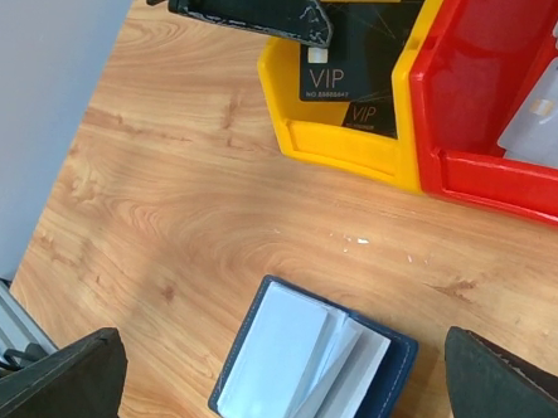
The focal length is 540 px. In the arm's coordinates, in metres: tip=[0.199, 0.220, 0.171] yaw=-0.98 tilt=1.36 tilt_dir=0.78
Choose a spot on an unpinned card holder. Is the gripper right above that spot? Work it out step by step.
Unpinned card holder: pixel (305, 335)
Spot straight below the gripper: (490, 416)
Gap right in the image ≈ -0.103 m
Gap up in the image ≈ 0.060 m
Image right, in the arm's axes = (cos(yaw), sin(yaw)) = (cos(-0.98), sin(-0.98)) = (0.557, -0.830)
Image up, in the arm's axes = (-sin(yaw), cos(yaw)) = (0.830, 0.557)
Move = gap right · image right + gap up · image up = -0.103 · (0.557, -0.830) + 0.060 · (0.830, 0.557) = (-0.008, 0.119) m
New position = tip + move = (0.199, 0.220) + (-0.008, 0.119) = (0.191, 0.339) m
Distance to move = √((-0.008)² + 0.119²) = 0.119 m
Lined up (within 0.02 m)? 0.119 ≥ 0.02, so no
